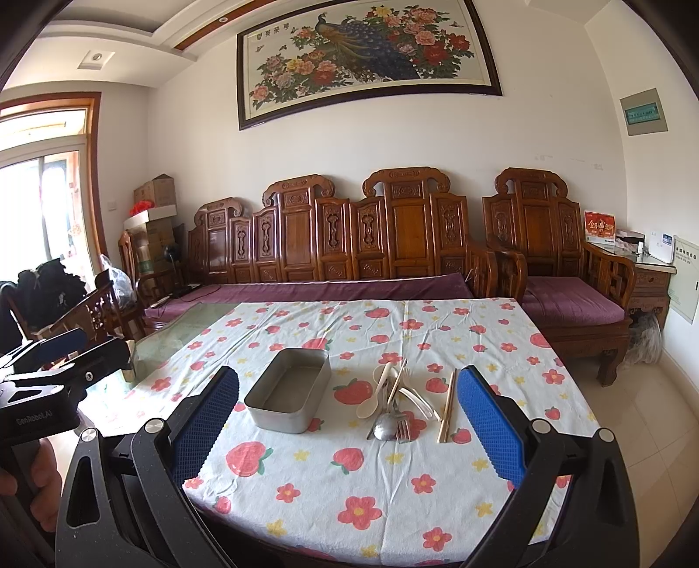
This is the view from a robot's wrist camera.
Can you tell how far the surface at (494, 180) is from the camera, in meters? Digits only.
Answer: 1.344
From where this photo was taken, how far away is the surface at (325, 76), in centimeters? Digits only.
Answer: 132.9
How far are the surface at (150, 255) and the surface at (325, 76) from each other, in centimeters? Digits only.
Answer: 182.2
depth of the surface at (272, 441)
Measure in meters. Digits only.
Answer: 0.409
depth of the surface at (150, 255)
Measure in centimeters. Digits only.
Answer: 167.0
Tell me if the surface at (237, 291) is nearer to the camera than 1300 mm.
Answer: no
